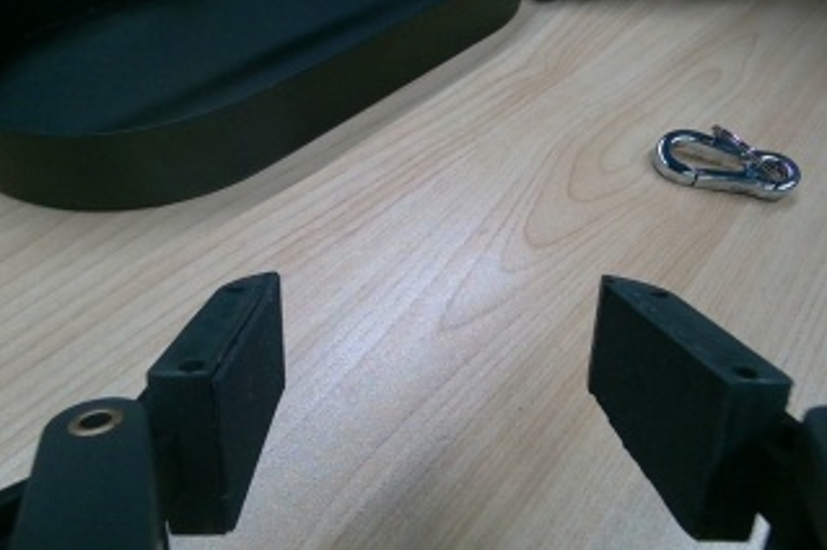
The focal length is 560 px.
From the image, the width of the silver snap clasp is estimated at 2 centimetres.
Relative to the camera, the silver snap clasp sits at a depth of 20 centimetres.
